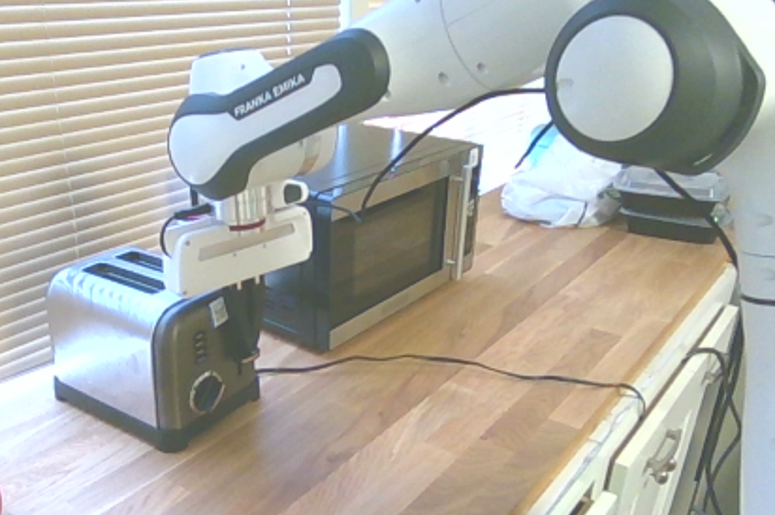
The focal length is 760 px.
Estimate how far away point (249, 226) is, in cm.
86.2
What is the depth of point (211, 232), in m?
0.84
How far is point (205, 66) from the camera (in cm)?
78.4
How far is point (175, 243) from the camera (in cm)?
82.6
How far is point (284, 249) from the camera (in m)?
0.92
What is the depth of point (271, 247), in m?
0.91
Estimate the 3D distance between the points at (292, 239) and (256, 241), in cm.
5.3
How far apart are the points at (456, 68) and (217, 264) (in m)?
0.38
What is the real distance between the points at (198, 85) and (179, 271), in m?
0.20
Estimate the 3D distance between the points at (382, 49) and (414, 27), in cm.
2.8
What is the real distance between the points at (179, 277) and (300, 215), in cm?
17.6
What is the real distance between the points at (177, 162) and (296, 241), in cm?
24.8
